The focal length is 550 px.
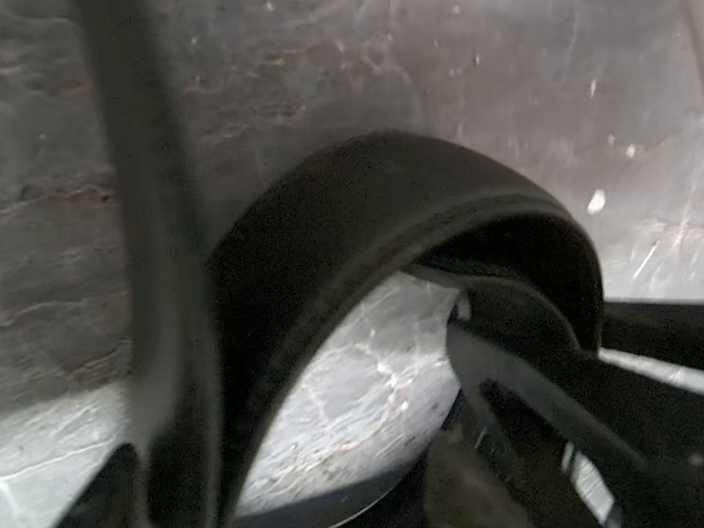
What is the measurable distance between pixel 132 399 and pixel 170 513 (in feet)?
0.088

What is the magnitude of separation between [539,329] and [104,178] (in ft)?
0.332

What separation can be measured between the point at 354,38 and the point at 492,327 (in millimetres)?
77

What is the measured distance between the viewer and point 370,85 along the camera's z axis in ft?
0.337

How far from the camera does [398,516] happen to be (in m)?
0.168

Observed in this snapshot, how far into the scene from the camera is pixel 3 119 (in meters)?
0.072

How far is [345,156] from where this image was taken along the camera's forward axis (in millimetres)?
103

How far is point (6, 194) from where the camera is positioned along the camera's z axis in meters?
0.077

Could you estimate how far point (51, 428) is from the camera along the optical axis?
0.330ft

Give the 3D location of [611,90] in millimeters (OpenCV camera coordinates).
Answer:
(63, -41, 140)

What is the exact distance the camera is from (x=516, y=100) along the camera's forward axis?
12.5 cm

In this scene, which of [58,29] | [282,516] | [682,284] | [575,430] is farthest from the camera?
[682,284]

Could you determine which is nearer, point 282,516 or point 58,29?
point 58,29

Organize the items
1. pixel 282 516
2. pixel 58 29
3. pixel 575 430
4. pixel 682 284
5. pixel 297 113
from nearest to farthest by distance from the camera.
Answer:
pixel 58 29
pixel 297 113
pixel 575 430
pixel 282 516
pixel 682 284

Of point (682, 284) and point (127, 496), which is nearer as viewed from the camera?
point (127, 496)

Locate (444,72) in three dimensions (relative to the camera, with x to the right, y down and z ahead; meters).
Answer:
(0.018, -0.037, 0.111)

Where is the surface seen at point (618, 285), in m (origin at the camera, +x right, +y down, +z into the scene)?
(0.081, 0.004, 0.185)

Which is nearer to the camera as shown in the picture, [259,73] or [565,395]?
[259,73]

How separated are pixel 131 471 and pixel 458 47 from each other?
0.298 ft

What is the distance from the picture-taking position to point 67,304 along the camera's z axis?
0.091 m

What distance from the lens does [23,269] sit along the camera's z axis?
84 mm

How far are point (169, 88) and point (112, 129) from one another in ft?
0.036

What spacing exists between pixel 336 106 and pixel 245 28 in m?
0.023
